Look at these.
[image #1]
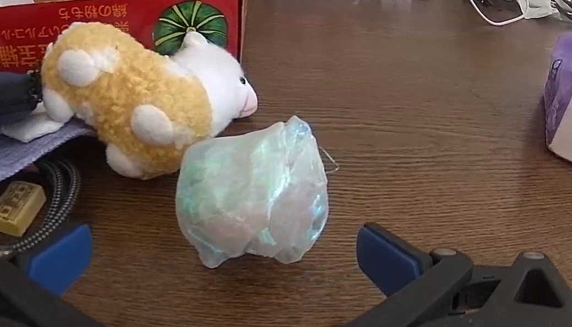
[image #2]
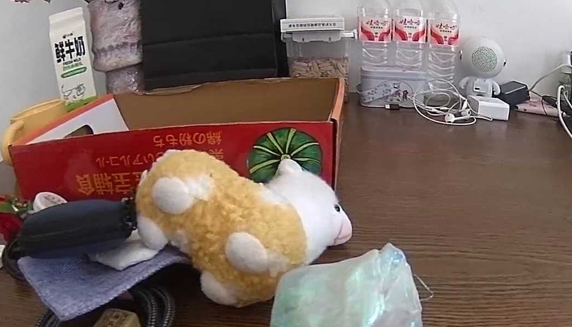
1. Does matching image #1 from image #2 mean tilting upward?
No
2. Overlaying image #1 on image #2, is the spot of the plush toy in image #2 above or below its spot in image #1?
Below
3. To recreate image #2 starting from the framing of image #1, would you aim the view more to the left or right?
Left
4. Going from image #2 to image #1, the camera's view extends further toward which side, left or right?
Right
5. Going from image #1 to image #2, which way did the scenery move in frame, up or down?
Down
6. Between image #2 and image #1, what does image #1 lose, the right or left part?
Left
